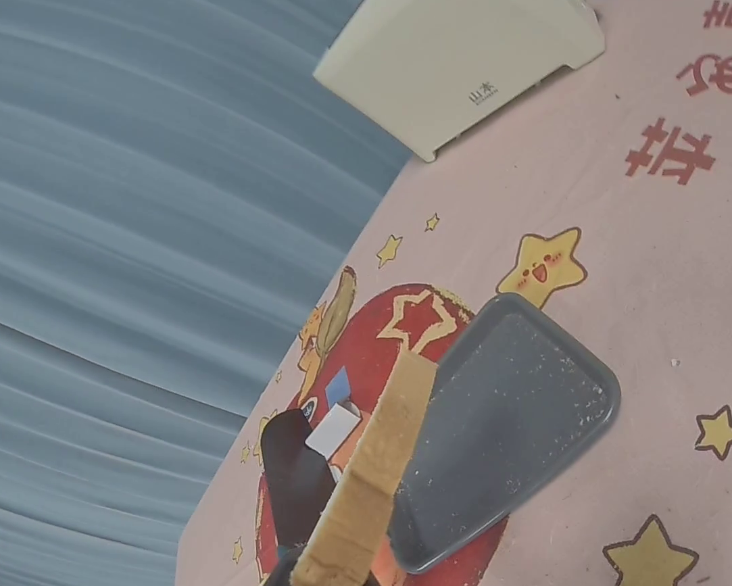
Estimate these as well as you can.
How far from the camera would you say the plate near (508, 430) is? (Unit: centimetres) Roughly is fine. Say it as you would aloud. Seventeen centimetres.
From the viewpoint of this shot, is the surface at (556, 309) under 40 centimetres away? Yep.
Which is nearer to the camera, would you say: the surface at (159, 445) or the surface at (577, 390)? The surface at (577, 390).
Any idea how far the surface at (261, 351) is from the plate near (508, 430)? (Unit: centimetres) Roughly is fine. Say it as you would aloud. Ninety-eight centimetres.
